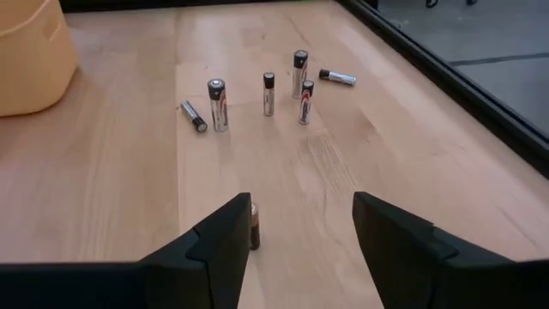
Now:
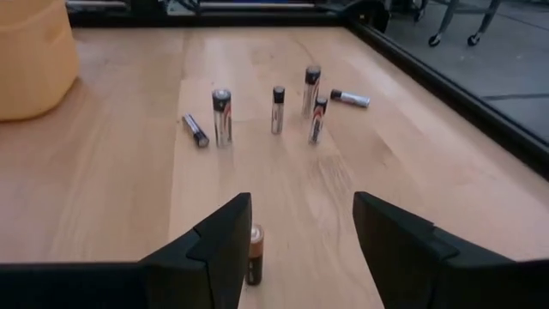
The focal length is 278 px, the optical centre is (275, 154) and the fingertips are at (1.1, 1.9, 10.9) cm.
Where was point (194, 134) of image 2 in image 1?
[192, 119]
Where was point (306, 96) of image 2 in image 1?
[295, 79]
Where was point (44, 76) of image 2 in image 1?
[47, 72]
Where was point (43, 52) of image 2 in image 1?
[42, 49]
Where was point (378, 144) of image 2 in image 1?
[363, 122]
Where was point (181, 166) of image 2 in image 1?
[184, 152]
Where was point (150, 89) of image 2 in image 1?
[147, 76]
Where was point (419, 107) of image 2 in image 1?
[403, 83]
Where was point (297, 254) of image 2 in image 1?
[289, 224]
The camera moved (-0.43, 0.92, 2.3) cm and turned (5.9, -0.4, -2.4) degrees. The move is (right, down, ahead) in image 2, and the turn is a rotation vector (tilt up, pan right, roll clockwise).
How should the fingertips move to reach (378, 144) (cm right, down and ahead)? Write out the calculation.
In image 1: (363, 122)
Lens distortion: small
Corrected for the turn = (363, 122) rotated by (-5.9, 0.4, 2.4) degrees = (365, 154)
Disparity in x = 365 − 378 = -13 px
Pixels from centre = 365 − 275 = 90 px
Depth = (focal length × move right − pixels from centre × move ahead) / disparity = (278 × (-0.43) − 90 × 2.3) / (-13) = (-119.54 − 207) / (-13) = -326.54 / (-13) = 25.1 cm
Right of the camera = (x − centre x) × depth / focal length = (378 − 275) × 25.1 / 278 = 9.3 cm
Down from the camera = (y − centre y) × depth / focal length = (144 − 154) × 25.1 / 278 = -0.9 cm
From the fingertips = (right, down, depth) − fingertips = (9.3, -0.9, 25.1) − (1.1, 1.9, 10.9) = (8.2, -2.8, 14.2) cm
If I closed now, would that point be between the fingertips? no
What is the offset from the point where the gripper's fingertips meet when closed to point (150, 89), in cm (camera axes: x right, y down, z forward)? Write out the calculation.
In image 1: (147, 76)
Lens distortion: small
Corrected for the turn = (147, 76) rotated by (-5.9, 0.4, 2.4) degrees = (155, 101)
Disparity in y = 101 − 89 = 12 px
Pixels from centre = 101 − 154 = -53 px
Depth = (focal length × move down − pixels from centre × move ahead) / disparity = (278 × 0.92 − (-53) × 2.3) / 12 = (255.76 − (-121.9)) / 12 = 377.66 / 12 = 31.5 cm
Right of the camera = (x − centre x) × depth / focal length = (150 − 275) × 31.5 / 278 = -14.2 cm
Down from the camera = (y − centre y) × depth / focal length = (89 − 154) × 31.5 / 278 = -7.4 cm
From the fingertips = (right, down, depth) − fingertips = (-14.2, -7.4, 31.5) − (1.1, 1.9, 10.9) = (-15.3, -9.3, 20.6) cm
If I closed now, would that point be between the fingertips? no
